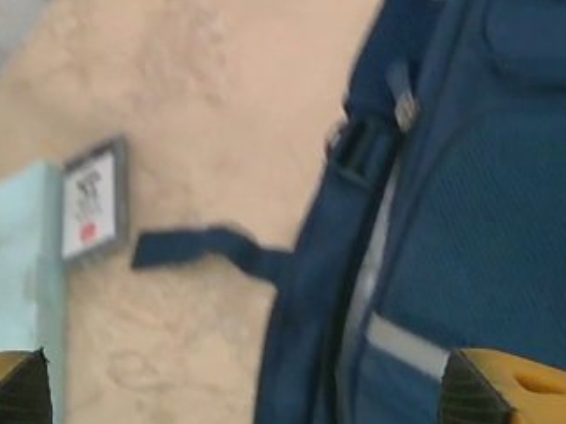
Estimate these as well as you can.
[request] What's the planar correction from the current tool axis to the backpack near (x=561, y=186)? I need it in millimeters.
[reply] 103 right, 41 down
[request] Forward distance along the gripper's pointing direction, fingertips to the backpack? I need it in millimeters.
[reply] 128
